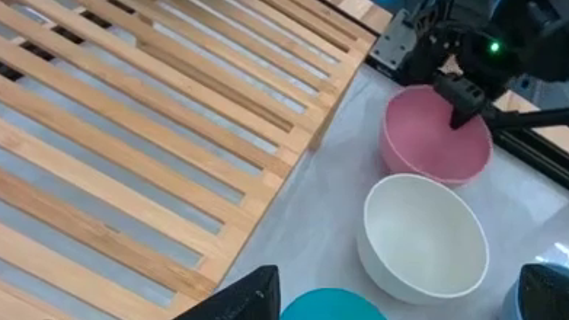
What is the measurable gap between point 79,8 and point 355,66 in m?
0.23

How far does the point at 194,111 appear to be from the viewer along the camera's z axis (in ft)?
1.15

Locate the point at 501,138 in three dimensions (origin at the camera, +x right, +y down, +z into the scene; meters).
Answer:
(0.368, -0.038, 0.762)

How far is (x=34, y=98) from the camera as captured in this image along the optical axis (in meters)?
0.31

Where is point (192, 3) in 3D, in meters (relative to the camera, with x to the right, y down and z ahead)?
(-0.075, -0.131, 0.427)

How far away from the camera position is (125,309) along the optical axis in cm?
25.0

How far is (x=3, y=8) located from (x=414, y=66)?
559 millimetres

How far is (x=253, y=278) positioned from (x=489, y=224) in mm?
615

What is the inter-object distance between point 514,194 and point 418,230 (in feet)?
0.78

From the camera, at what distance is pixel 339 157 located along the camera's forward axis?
2.069ft

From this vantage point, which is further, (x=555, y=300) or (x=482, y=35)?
(x=482, y=35)

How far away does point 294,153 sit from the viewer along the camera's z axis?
351mm

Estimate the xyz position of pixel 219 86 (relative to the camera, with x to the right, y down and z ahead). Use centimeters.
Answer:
(-4.8, -5.5, 37.6)

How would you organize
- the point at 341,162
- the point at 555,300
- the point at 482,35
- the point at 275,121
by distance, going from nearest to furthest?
the point at 555,300 < the point at 275,121 < the point at 482,35 < the point at 341,162

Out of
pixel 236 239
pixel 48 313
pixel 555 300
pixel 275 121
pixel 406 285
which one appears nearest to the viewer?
pixel 555 300

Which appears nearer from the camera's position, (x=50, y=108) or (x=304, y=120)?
(x=50, y=108)

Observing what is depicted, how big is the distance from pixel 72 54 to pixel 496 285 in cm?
51.9

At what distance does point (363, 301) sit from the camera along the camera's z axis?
43.6 cm

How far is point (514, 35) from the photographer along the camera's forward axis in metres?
0.49

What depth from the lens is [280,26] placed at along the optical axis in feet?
1.49

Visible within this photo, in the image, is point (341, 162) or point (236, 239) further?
point (341, 162)

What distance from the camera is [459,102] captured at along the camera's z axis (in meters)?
0.52

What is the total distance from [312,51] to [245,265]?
220mm
